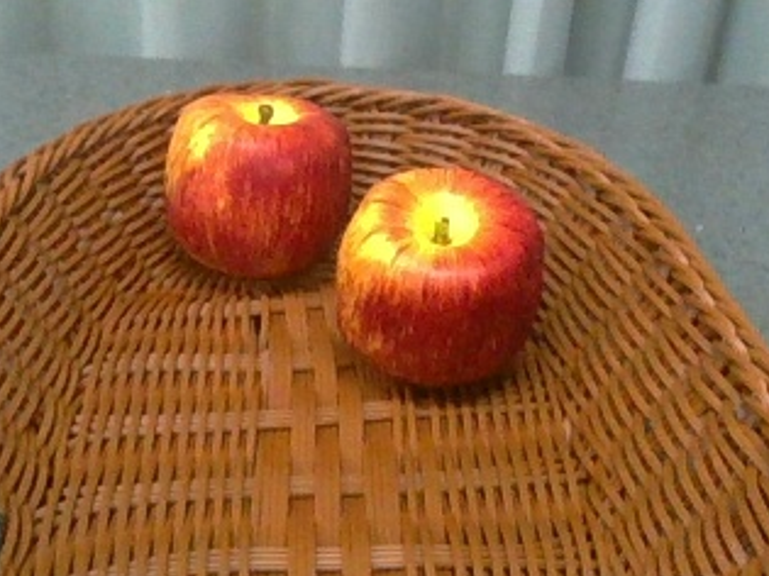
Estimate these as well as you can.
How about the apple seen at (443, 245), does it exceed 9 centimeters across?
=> No
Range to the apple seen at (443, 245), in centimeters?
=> Its depth is about 30.1 centimeters.
